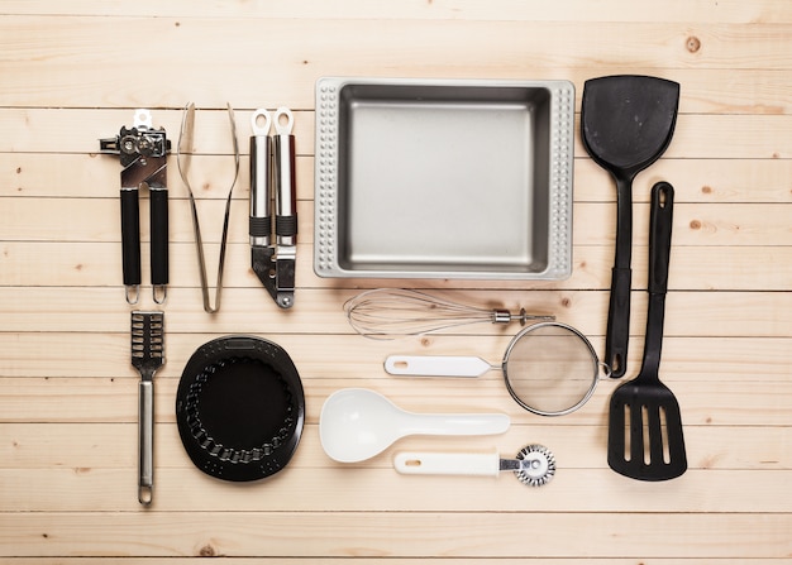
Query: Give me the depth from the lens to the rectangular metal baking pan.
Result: 85.6 cm, roughly.
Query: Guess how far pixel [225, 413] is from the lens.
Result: About 87.2 cm from the camera.
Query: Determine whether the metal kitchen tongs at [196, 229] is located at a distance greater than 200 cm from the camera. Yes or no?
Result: no
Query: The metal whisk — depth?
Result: Roughly 87.1 cm.
